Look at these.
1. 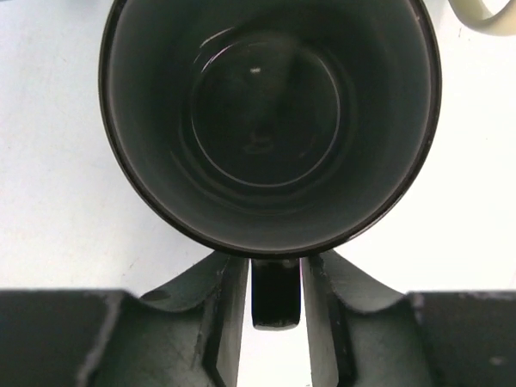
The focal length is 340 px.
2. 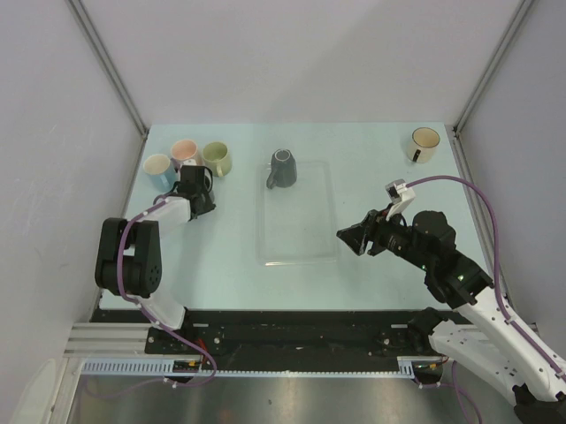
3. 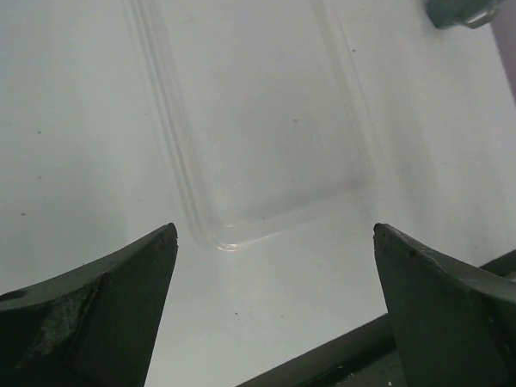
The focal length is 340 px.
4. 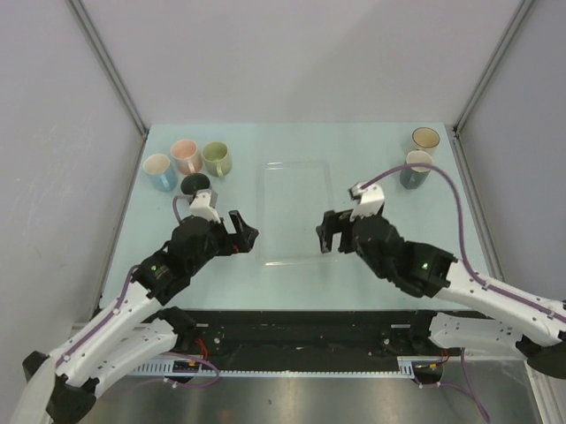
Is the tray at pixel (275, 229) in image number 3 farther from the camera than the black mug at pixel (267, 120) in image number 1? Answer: Yep
